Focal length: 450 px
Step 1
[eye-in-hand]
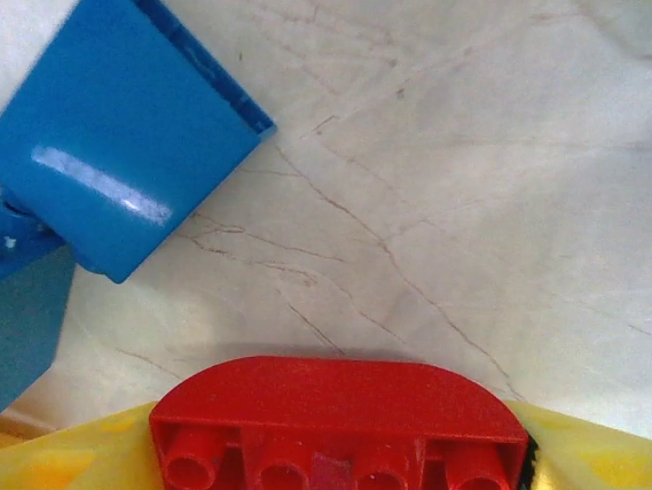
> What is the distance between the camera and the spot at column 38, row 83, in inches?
2.7
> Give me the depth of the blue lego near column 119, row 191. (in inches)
2.9
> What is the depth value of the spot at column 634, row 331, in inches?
3.6
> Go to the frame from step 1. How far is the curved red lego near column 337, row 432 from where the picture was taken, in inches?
2.8
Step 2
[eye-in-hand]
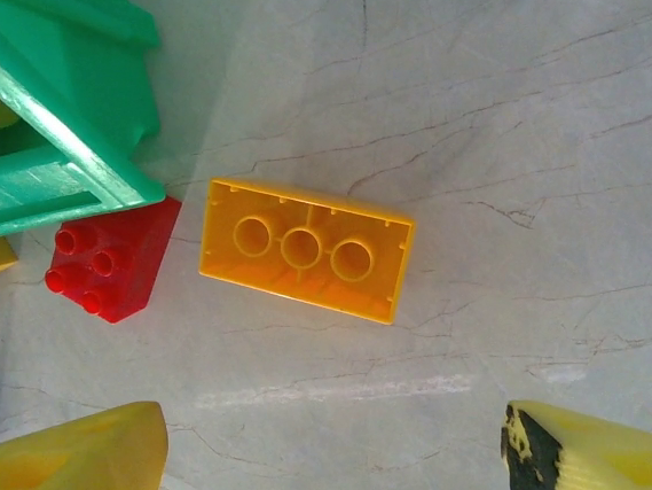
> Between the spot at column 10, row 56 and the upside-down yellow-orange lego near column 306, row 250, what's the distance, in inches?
3.4
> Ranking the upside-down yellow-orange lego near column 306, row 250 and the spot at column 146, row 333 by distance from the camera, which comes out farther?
spot at column 146, row 333
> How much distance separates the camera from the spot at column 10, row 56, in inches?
3.7
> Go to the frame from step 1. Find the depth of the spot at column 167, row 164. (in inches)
2.8
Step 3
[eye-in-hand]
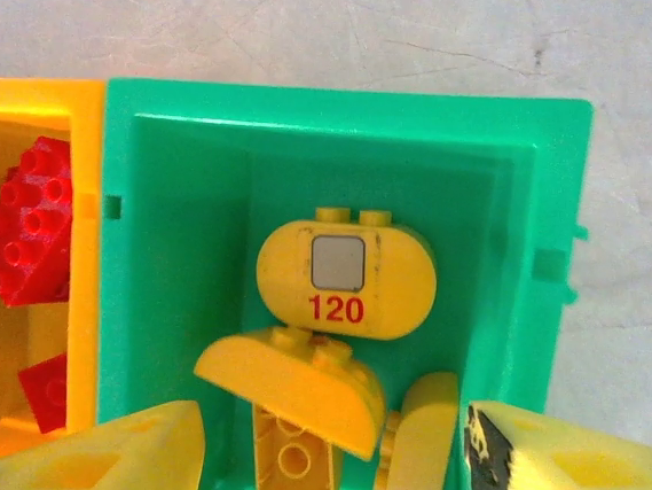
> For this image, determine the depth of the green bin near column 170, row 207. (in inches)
5.6
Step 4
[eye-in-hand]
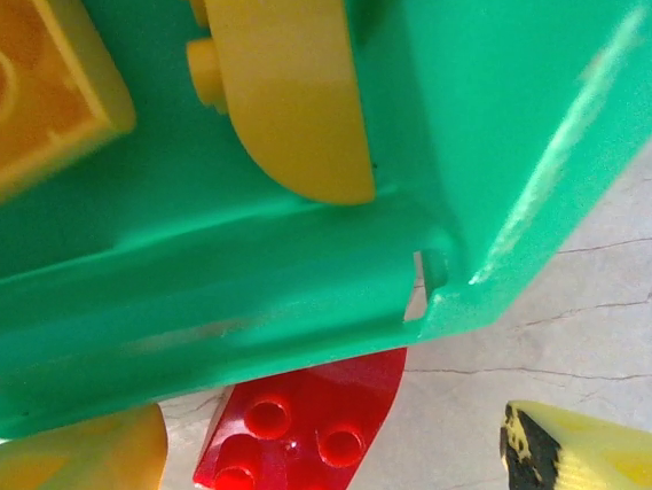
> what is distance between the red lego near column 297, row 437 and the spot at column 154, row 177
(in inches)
2.4
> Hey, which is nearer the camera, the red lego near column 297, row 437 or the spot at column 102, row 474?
spot at column 102, row 474
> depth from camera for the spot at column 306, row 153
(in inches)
2.6
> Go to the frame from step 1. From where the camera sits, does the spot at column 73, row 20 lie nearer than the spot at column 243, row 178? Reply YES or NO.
YES
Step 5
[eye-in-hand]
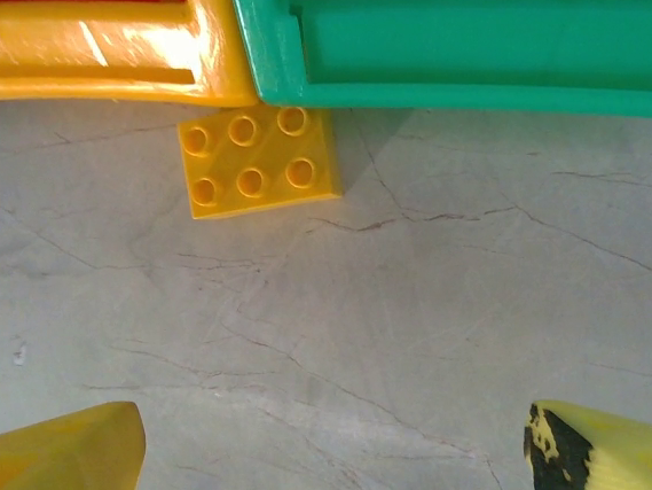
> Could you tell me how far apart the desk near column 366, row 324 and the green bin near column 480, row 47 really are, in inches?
3.7
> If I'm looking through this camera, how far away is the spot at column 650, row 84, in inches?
4.2
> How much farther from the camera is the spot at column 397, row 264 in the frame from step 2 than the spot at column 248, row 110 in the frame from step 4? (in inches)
2.6
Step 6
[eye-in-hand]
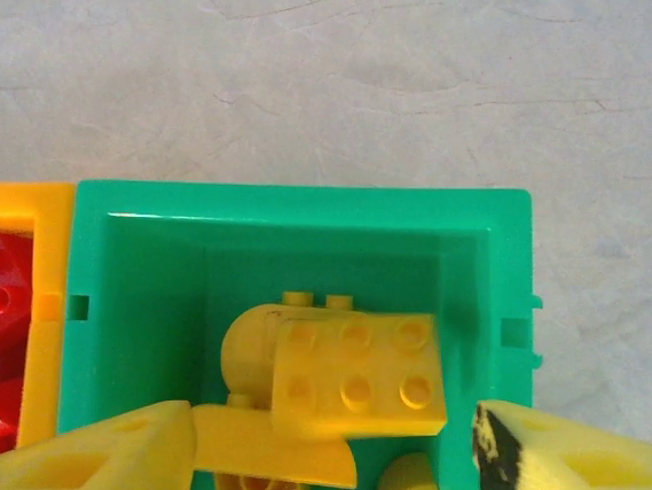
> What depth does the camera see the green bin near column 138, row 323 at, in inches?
5.3
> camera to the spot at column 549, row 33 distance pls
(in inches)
7.5
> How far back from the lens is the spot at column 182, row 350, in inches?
6.5
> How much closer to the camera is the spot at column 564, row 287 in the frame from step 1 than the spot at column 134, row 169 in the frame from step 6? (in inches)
4.6
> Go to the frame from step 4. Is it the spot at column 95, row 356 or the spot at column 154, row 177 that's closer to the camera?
spot at column 95, row 356
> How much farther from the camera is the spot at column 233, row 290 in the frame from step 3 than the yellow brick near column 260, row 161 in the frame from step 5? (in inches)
1.9
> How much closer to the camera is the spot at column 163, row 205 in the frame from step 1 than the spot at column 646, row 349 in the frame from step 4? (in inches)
1.6
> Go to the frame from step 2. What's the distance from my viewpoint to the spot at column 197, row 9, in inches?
6.0
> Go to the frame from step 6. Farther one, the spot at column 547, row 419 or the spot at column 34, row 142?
spot at column 34, row 142
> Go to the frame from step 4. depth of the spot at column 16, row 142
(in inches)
2.9
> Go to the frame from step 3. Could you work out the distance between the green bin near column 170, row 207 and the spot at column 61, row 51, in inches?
5.4
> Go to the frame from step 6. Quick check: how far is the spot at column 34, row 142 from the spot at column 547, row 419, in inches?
9.3
